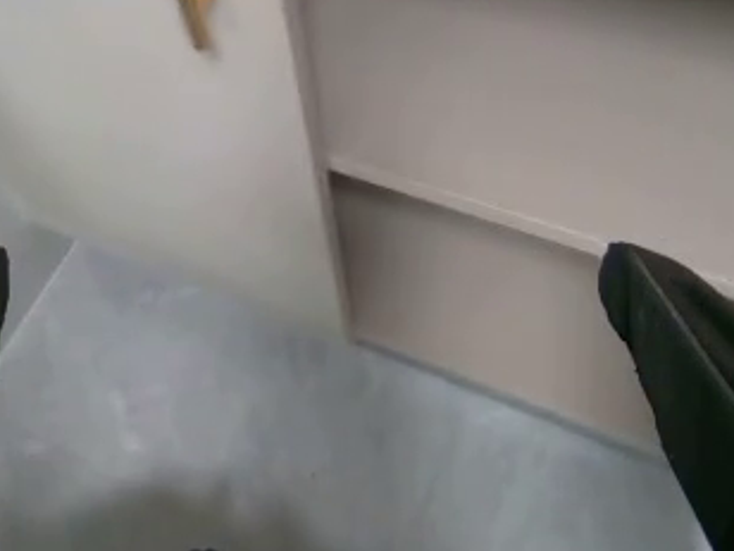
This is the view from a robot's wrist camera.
Measured from the camera, the point at (728, 218) is 51 cm away.
From the viewpoint, the point at (146, 547) is farther than the point at (160, 3) by approximately 39 cm.
Between the point at (561, 122) and the point at (260, 77), the more distant from the lens is the point at (561, 122).
Of the point at (251, 227) and the point at (437, 144), the one sitting further away is the point at (251, 227).
